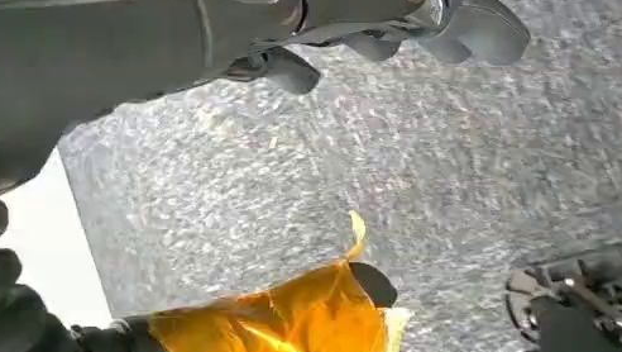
- What's the distance from my viewpoint to point 530,131, in centimetres?
- 62.1 cm
- For this image, determine the depth of point 326,175. Answer in centimetres.
- 86.4 cm
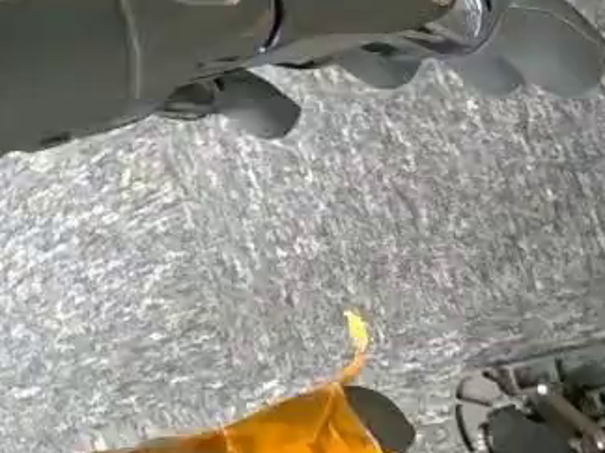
- What's the distance from my viewpoint to point 342,256, in centimetres?
- 78.3 cm
- For this image, determine the depth of point 437,250. Answer in centimetres.
- 72.1 cm
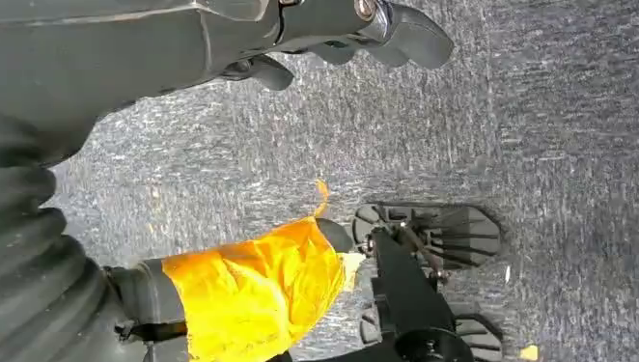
- What's the distance from my viewpoint to point 538,98, in centimetres?
- 55.4 cm
- For this image, determine the depth of point 97,154. Answer in centimetres.
- 107.6 cm
